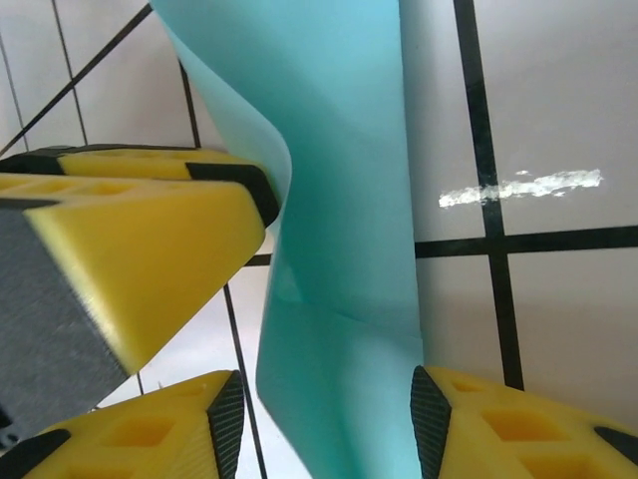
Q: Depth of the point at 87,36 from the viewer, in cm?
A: 18.5 cm
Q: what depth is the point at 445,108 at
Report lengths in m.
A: 0.086 m
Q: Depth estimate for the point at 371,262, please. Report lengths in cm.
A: 10.0 cm
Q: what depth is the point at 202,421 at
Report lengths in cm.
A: 7.0 cm
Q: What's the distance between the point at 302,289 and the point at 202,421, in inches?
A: 2.0 in
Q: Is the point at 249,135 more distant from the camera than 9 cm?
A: yep
